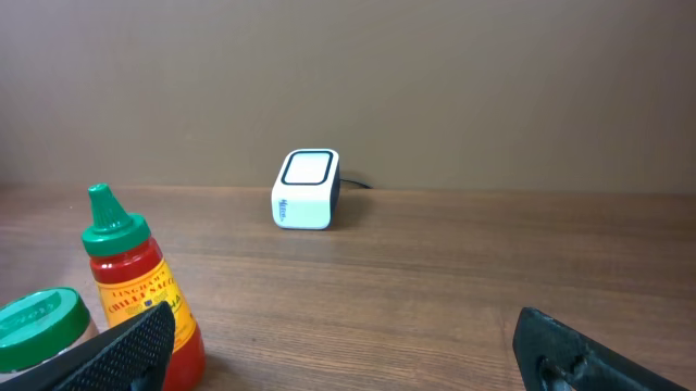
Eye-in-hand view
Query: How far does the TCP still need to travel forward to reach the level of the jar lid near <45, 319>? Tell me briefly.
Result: Still 12.6 cm.
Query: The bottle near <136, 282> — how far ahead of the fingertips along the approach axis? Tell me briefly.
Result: Roughly 12.2 cm ahead of the tips.
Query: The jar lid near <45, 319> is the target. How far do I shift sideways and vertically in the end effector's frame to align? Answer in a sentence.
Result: Move the gripper 22.6 cm to the left and 12.4 cm down.
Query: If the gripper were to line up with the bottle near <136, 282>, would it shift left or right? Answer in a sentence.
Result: For the bottle near <136, 282>, it's left.
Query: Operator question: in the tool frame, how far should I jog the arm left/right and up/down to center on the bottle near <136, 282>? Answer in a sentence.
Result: Aligning the claw with the bottle near <136, 282> in the gripper's own frame takes 14.5 cm to the left and 8.5 cm down.
